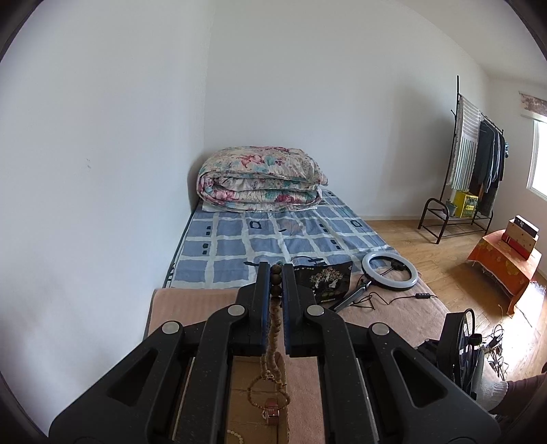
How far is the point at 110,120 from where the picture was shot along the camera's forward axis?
291 millimetres

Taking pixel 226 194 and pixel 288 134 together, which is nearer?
pixel 226 194

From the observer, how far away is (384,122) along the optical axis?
62.01 inches

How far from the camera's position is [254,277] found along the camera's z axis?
0.70 meters

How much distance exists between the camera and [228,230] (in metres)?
0.98

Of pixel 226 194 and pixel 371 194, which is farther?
pixel 371 194

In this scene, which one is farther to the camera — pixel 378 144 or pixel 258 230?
pixel 378 144

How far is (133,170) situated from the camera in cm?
43.2

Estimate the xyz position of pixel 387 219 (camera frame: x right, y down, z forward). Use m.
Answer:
(1.208, 0.047, 2.021)

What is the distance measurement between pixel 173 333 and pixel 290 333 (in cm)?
4.4

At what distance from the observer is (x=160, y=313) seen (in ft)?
1.57

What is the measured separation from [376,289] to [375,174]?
55.71 inches

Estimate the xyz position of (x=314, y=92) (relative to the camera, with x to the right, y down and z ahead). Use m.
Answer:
(0.312, -0.946, 1.402)

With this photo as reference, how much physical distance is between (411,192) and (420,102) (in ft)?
3.21

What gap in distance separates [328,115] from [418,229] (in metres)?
1.49

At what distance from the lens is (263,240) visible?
3.058 feet

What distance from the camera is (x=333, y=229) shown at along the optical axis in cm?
107.0
